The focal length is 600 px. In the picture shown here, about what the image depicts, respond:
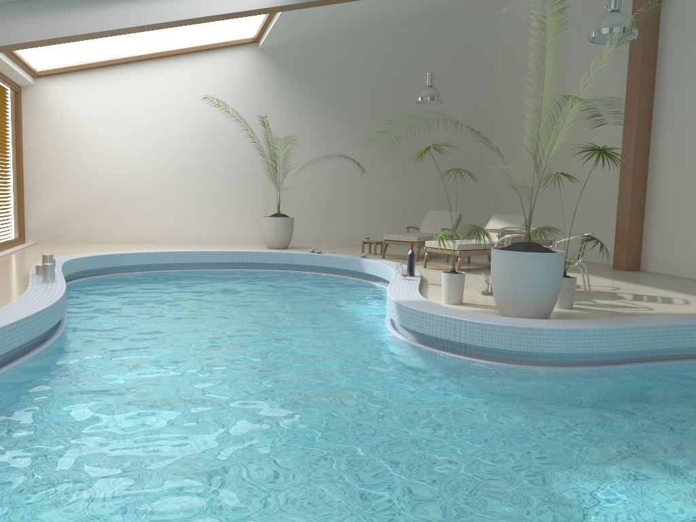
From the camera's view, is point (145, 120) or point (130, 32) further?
point (145, 120)

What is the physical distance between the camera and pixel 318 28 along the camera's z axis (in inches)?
470

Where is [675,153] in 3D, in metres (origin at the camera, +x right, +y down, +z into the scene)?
(5.07, -1.65, 9.31)

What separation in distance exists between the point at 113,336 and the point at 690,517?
4678 millimetres

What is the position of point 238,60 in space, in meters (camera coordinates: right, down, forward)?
(-2.30, -4.19, 12.62)

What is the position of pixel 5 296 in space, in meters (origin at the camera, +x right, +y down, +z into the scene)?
(-3.42, 0.35, 6.01)

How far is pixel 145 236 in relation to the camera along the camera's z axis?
12.5 m

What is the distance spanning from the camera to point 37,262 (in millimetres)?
8134

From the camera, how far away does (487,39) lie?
1416 centimetres

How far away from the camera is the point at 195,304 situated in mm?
7275

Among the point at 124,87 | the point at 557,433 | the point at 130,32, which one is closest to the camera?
the point at 557,433

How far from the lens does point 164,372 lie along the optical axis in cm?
447

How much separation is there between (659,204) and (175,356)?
26.6 feet

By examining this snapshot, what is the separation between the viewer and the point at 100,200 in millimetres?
12164

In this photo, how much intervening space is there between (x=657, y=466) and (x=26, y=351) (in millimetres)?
4624

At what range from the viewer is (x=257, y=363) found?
15.7 ft

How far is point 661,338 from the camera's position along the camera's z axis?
5117 millimetres

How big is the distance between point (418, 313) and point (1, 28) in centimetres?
589

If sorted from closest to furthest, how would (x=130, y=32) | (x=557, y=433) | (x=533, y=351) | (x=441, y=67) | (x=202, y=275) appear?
(x=557, y=433)
(x=533, y=351)
(x=130, y=32)
(x=202, y=275)
(x=441, y=67)

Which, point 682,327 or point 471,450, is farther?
point 682,327

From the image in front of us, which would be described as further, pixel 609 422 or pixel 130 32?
pixel 130 32

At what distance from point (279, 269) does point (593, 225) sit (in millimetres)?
5835

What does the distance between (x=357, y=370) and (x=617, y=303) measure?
138 inches
